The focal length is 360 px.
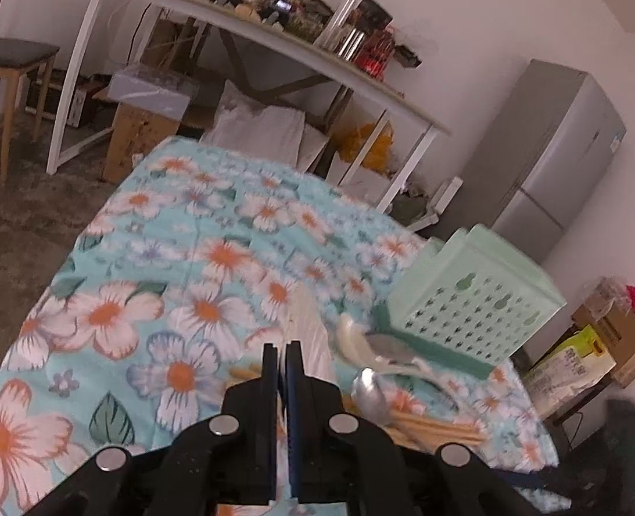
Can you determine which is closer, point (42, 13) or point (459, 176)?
point (42, 13)

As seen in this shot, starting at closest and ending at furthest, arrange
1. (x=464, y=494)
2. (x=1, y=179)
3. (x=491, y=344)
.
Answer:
(x=464, y=494), (x=491, y=344), (x=1, y=179)

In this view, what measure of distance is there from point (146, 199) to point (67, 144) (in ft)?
4.04

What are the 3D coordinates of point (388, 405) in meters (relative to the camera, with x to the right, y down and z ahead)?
(0.057, 0.113, 0.257)

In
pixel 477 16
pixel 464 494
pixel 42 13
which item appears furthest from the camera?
pixel 477 16

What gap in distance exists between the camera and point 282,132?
57.26 inches

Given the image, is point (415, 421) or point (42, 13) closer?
point (415, 421)

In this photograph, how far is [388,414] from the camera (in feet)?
0.82

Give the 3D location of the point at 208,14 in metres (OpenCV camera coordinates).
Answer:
(-0.271, -0.661, 0.768)

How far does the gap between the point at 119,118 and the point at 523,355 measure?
2427 mm

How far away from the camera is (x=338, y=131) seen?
190.9 centimetres

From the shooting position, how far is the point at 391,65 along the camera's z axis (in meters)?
1.92

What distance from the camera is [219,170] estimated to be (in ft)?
1.42

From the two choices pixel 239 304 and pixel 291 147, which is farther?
pixel 291 147

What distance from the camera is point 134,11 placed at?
158.3 centimetres

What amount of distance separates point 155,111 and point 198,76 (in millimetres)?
674

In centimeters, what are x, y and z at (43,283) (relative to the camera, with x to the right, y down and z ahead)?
(-65.1, 5.8, 67.2)

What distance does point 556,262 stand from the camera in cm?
203.0

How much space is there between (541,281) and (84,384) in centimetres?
45.1

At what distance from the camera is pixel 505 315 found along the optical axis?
339 mm

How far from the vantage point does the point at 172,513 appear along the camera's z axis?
4.6 centimetres

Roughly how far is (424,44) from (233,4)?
48.38 inches

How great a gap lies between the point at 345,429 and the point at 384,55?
148.0 cm
